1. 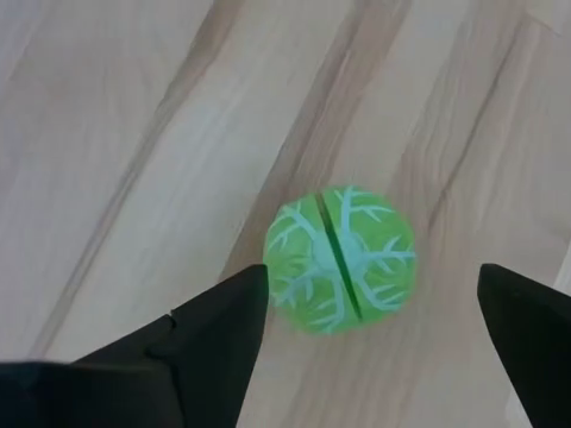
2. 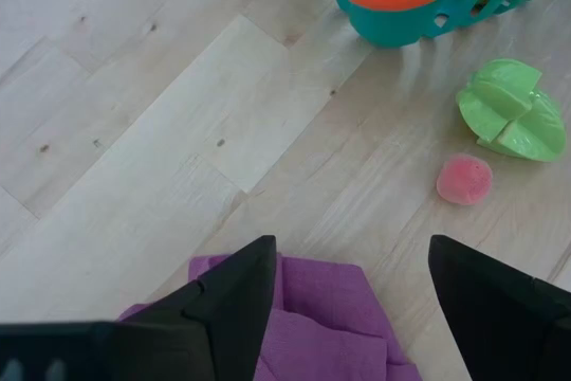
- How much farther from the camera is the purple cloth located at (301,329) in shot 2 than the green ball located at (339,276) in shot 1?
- 4.7 centimetres.
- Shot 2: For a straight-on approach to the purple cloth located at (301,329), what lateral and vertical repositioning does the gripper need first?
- Left 2.1 centimetres, then down 6.0 centimetres.
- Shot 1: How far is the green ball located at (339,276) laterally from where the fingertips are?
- Left 1.1 centimetres.
